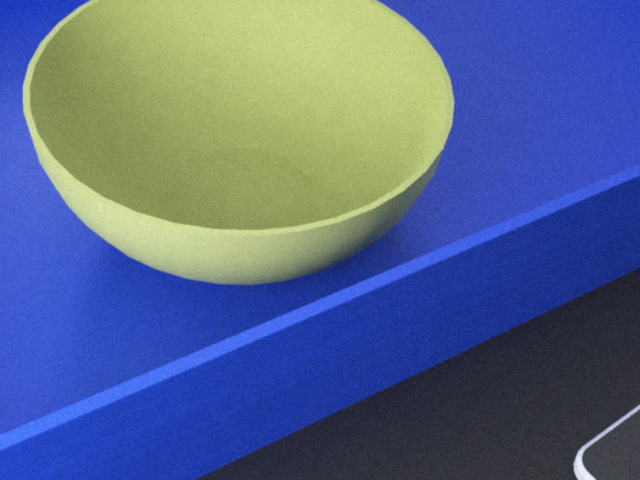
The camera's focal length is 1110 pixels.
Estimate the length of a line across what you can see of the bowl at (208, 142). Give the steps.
Real size: about 18.0 cm
Opposite edges: (33, 142), (445, 142)
Apparent size = 445 - 33 = 412 px
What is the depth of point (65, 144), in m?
0.534
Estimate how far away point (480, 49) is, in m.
0.677
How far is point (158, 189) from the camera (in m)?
0.567
